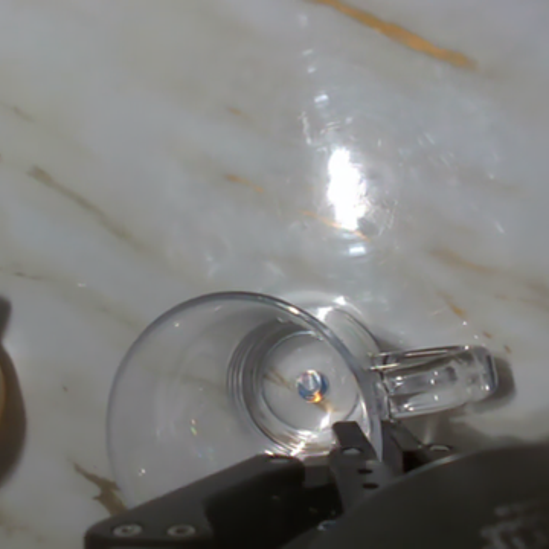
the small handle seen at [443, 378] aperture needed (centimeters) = 3
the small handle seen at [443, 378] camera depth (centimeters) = 31
